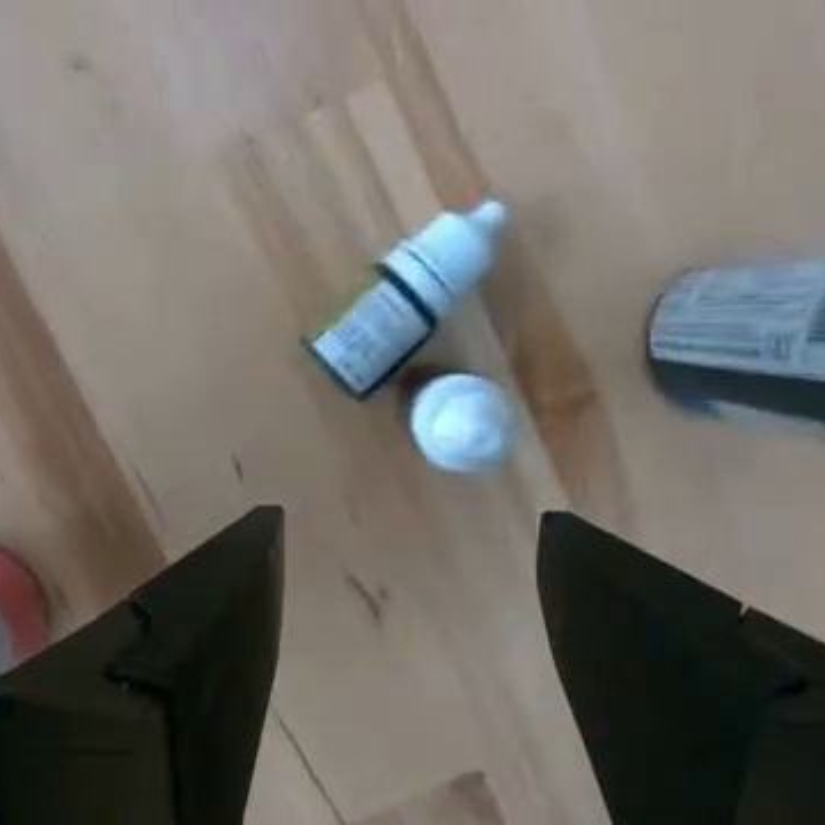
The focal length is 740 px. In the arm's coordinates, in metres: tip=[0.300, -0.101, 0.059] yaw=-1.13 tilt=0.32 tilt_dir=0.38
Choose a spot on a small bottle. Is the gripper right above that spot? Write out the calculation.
Small bottle: pixel (431, 266)
Where the gripper would land: (398, 494)
Gap right in the image: about 0.005 m
Gap up in the image: about 0.048 m
Image right, in the arm's axes = (cos(yaw), sin(yaw)) = (cos(-1.13), sin(-1.13)) = (0.427, -0.904)
Image up, in the arm's axes = (-sin(yaw), cos(yaw)) = (0.904, 0.427)
Move = gap right * image right + gap up * image up = 0.005 * (0.427, -0.904) + 0.048 * (0.904, 0.427) = (0.046, 0.016) m
New position = tip + move = (0.300, -0.101) + (0.046, 0.016) = (0.346, -0.085) m
Distance to move = sqrt(0.046^2 + 0.016^2) = 0.049 m
Lined up (within 0.02 m)? 0.049 >= 0.02, so no
